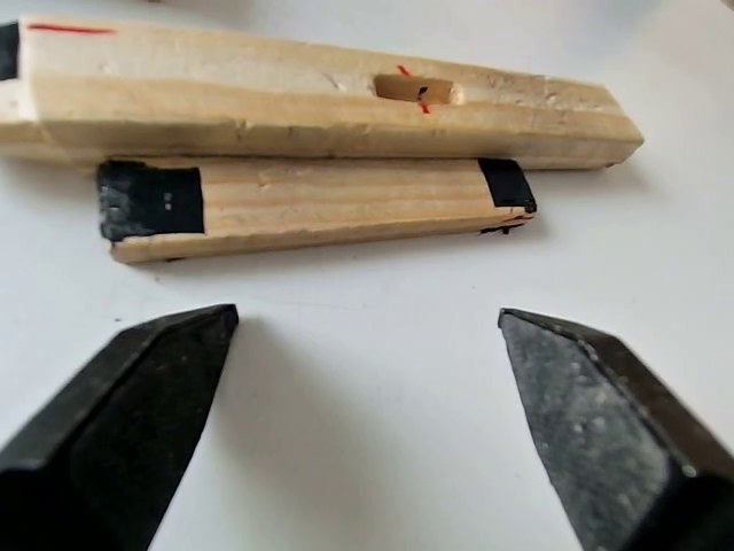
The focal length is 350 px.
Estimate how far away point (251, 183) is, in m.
0.098
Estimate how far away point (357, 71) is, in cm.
11.0
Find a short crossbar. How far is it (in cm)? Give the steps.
Position in the image: (310, 207)
Opposite edges: (99, 213), (529, 186)
Size in the image = √((529 - 99)² + (213 - 186)²) = 431 px
True size ≈ 13.8 cm
Distance = focal length · true size / size in the image = 350 · 13.8 / 431 = 11.2 cm
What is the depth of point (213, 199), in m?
0.093
